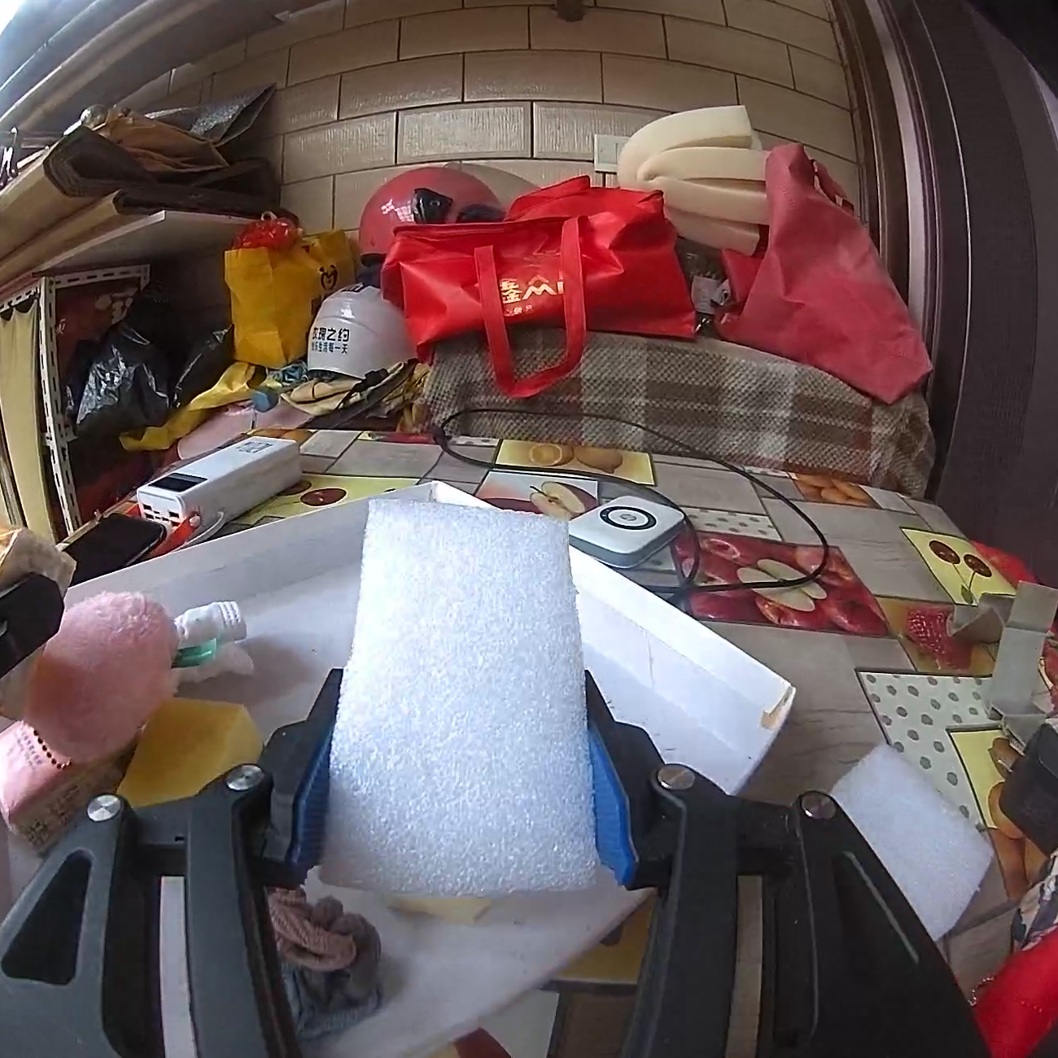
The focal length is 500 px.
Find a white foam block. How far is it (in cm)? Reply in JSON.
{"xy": [465, 692], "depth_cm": 10.0}
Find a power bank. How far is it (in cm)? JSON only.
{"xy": [220, 481], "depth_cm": 35.9}
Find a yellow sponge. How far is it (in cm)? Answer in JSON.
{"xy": [188, 749], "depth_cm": 14.1}
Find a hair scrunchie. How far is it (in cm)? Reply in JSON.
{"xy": [318, 937], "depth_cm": 9.1}
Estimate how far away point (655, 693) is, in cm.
20.4
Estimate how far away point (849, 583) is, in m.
0.286
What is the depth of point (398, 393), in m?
0.723
